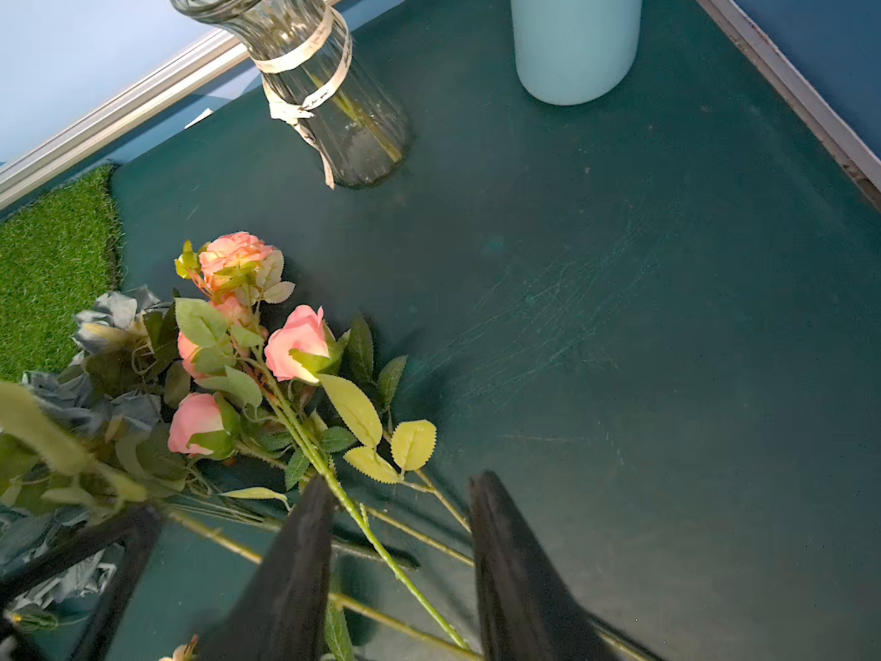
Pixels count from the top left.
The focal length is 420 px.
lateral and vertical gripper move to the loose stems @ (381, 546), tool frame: Left 1.4cm; down 22.8cm.
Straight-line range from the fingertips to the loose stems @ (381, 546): 26.5cm.
